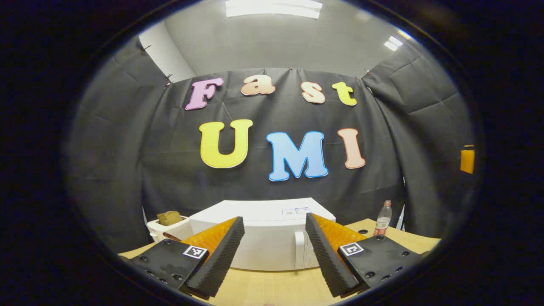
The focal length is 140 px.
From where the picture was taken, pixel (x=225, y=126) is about 81.9 centimetres away.
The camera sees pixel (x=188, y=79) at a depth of 97.8 centimetres.
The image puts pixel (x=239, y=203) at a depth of 56.3 centimetres.
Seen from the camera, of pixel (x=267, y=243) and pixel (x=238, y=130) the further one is pixel (x=238, y=130).
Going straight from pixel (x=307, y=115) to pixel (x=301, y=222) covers 76.9 centimetres.
